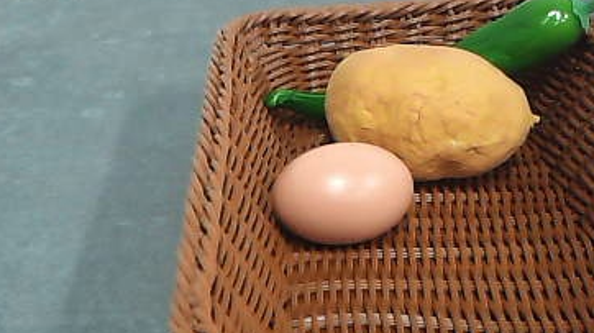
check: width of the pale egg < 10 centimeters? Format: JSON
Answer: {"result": true}
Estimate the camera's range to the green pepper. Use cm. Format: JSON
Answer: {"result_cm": 36.7}
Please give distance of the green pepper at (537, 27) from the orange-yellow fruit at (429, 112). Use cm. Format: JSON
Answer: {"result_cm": 8.9}
